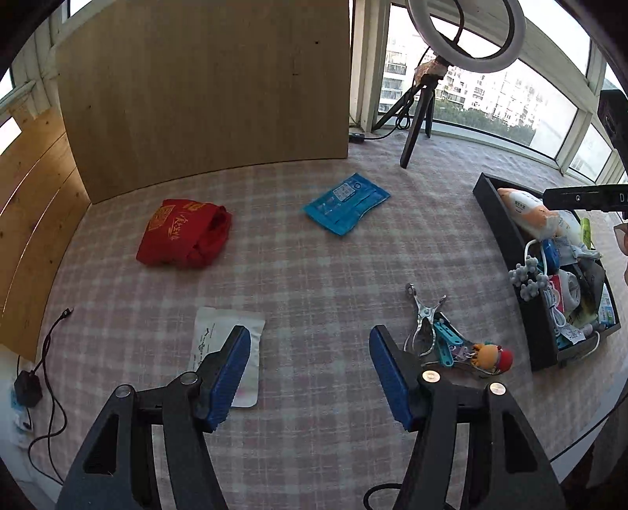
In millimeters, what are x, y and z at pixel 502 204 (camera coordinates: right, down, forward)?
(292, -93, 272)

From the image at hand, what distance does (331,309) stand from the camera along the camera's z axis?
241 millimetres

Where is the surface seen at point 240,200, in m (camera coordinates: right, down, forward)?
(-0.102, -0.095, 0.330)

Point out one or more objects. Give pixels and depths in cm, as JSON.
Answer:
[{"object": "little toy keychain", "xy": [493, 357], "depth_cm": 17.4}, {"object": "flat white packet", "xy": [220, 334], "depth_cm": 21.4}, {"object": "metal clip", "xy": [422, 314], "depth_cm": 21.9}, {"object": "checked tablecloth", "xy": [314, 275], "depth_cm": 26.3}, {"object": "red bag", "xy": [185, 234], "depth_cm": 24.3}, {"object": "blue packet", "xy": [345, 204], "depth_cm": 31.8}]

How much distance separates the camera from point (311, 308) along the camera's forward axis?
242 mm

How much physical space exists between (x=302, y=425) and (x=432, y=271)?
221mm

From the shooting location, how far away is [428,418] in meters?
0.053

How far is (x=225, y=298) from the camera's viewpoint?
0.812ft

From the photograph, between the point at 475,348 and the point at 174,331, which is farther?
the point at 174,331

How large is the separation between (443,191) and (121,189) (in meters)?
0.600

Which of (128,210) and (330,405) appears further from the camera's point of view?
(128,210)

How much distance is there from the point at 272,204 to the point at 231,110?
0.561 ft

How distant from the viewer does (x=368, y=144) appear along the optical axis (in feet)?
1.375

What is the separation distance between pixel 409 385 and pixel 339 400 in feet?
0.484

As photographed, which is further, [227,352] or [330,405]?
[330,405]

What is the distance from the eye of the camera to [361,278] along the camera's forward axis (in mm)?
260

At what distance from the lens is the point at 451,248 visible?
283mm

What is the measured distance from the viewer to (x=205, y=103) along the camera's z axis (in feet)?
0.933
